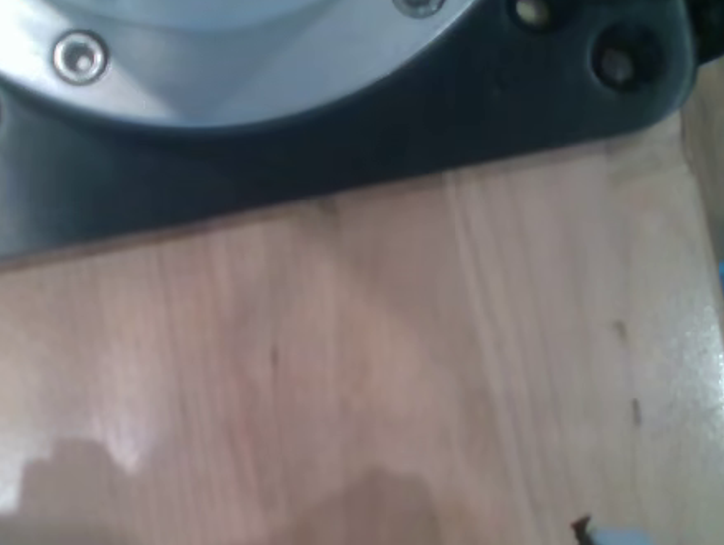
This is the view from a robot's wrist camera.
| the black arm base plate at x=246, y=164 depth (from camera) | 153 millimetres |
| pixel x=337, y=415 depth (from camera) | 171 millimetres |
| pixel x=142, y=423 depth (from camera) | 168 millimetres |
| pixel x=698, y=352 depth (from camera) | 176 millimetres |
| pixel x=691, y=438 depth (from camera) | 176 millimetres |
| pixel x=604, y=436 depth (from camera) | 175 millimetres |
